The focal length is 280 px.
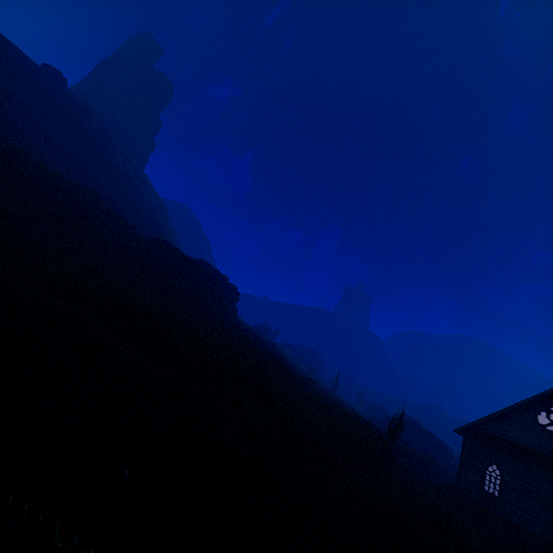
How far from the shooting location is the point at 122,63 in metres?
60.1

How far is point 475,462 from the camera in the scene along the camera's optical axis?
2038cm

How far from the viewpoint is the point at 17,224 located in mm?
18125

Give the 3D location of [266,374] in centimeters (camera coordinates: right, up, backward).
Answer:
(-76, -746, -2103)

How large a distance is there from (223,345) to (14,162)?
21855 mm

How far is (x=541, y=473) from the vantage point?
59.4 feet

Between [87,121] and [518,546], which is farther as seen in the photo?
[87,121]

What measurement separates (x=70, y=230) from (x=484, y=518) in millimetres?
36896

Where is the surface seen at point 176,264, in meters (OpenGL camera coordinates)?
(-12.14, 1.42, -33.62)

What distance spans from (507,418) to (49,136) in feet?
192

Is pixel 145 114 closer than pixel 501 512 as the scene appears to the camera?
No

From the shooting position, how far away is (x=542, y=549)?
16703mm

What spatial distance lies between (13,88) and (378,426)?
2864 inches

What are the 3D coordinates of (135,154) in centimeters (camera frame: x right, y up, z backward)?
(-3134, 2713, -6134)

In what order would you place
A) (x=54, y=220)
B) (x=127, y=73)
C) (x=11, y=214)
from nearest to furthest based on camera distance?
(x=11, y=214), (x=54, y=220), (x=127, y=73)

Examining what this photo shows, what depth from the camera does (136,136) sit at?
2395 inches

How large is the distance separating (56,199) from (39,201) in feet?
6.84

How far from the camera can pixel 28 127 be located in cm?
3450

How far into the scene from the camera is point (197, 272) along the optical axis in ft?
120

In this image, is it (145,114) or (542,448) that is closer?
(542,448)

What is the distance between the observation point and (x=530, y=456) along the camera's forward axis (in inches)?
730

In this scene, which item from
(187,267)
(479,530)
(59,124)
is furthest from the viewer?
(59,124)

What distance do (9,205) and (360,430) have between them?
29.0 m
